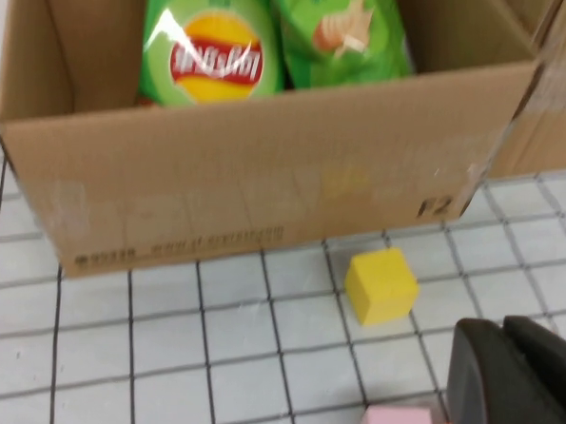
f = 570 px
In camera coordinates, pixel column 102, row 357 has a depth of 38.7 centimetres.
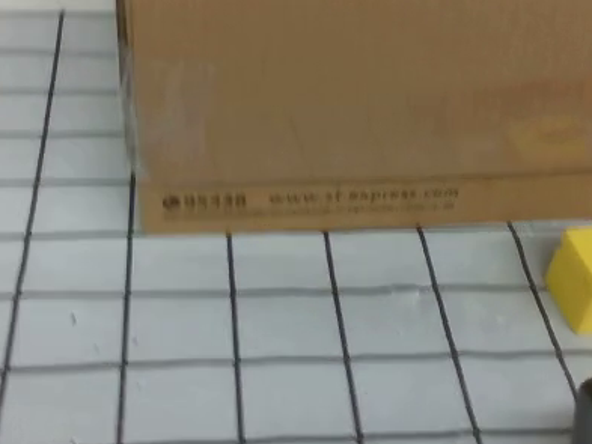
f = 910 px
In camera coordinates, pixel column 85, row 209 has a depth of 47.4 centimetres.
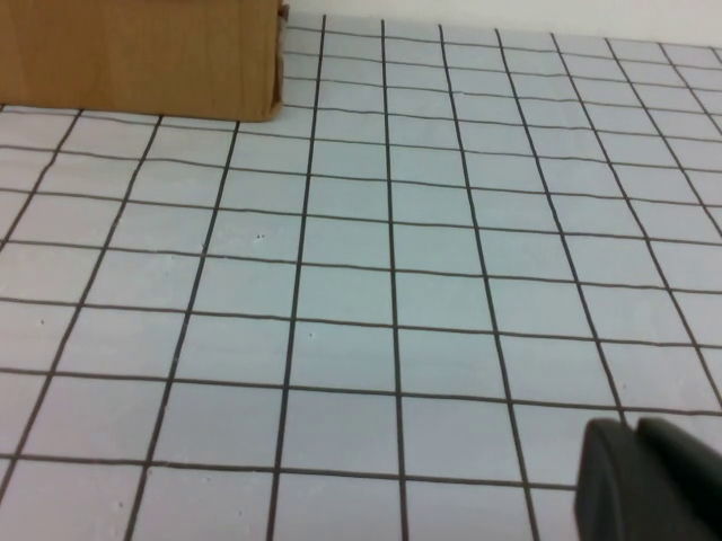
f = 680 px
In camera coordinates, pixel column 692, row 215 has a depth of 40.8 centimetres.
